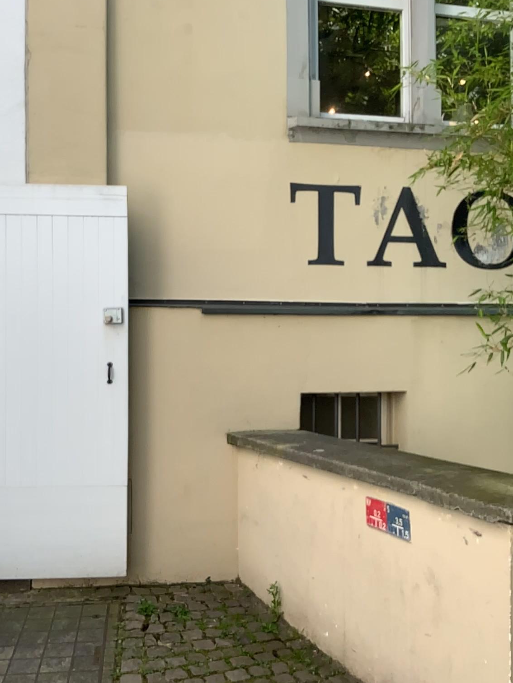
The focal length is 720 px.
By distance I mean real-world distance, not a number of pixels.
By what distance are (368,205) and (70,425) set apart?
7.18 ft

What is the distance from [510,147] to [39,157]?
2.38m

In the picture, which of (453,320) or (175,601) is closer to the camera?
(175,601)

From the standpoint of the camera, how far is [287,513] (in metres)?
3.57

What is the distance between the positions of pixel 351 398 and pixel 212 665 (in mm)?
1767

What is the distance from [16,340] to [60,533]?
3.40 ft

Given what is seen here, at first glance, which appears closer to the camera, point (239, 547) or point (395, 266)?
point (239, 547)

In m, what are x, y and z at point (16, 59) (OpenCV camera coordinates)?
(-1.28, -1.51, 3.84)

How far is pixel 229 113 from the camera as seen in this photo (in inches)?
167

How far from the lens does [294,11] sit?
4.38m

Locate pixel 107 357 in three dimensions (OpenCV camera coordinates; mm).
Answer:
(-783, 84, 3794)

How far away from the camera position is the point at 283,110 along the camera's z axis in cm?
430

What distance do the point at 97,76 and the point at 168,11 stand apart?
0.60m

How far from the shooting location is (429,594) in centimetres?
258

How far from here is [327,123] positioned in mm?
4351

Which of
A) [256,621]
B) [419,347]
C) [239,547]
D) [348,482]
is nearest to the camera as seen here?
[348,482]

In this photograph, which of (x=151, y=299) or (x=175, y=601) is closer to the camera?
(x=175, y=601)

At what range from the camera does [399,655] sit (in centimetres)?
273

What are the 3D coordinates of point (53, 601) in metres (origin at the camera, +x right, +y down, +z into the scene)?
(-1.04, 1.33, 3.70)

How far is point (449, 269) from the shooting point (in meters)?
4.50

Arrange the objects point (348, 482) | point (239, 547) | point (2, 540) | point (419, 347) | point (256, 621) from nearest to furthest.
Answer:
point (348, 482) < point (256, 621) < point (2, 540) < point (239, 547) < point (419, 347)

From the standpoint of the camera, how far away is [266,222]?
14.0 ft

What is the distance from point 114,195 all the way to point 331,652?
2.48 meters
